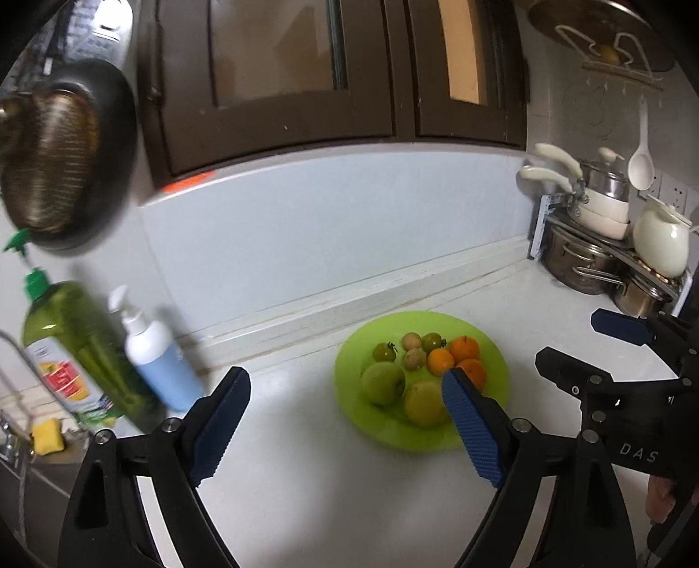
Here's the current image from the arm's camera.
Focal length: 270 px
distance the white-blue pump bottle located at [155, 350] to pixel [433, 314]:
14.8 inches
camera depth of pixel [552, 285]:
18.7 inches
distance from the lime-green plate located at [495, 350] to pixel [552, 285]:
12.0 inches
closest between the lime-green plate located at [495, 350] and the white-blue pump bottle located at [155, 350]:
The white-blue pump bottle
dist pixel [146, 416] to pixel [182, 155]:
13.2 inches
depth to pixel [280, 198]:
12.0 inches
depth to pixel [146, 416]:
9.1 inches
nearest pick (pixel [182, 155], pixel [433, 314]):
Pixel [182, 155]
